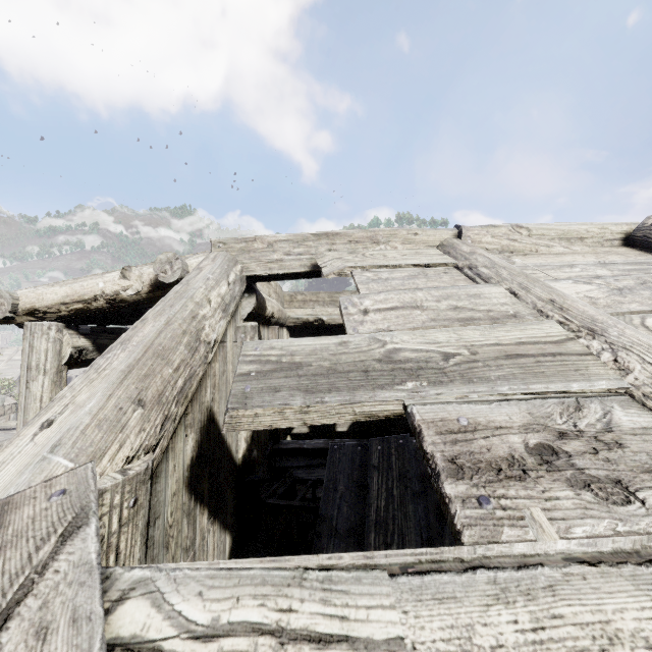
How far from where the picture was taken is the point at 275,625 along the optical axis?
2.30 ft

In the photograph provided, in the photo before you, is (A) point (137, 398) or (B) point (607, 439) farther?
(A) point (137, 398)

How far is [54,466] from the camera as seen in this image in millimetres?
1034

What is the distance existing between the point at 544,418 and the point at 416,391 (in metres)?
0.49

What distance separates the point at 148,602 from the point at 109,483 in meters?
0.46

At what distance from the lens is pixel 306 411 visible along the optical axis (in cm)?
141

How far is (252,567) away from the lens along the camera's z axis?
80 centimetres

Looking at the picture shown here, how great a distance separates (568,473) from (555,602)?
45cm

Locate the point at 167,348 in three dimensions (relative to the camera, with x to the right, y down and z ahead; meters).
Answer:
(-0.85, 0.12, 1.75)

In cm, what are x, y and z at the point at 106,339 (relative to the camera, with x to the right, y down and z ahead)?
(-296, 19, 439)

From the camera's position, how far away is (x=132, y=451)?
1.26 meters

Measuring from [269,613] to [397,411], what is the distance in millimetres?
861

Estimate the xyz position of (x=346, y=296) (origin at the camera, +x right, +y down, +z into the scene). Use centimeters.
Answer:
(15, -21, 238)

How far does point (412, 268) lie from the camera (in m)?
2.96

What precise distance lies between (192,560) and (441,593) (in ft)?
6.11

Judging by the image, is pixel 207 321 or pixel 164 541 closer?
pixel 164 541

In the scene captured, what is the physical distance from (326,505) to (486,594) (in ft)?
6.32

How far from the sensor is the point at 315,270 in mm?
3422

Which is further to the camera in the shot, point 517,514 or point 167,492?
point 167,492

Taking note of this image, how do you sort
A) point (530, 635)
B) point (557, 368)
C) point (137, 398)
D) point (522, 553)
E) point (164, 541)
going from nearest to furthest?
point (530, 635) → point (522, 553) → point (137, 398) → point (557, 368) → point (164, 541)

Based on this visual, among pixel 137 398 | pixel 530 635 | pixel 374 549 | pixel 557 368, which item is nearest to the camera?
pixel 530 635

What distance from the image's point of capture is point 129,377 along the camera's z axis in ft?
4.82

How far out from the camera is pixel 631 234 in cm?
343
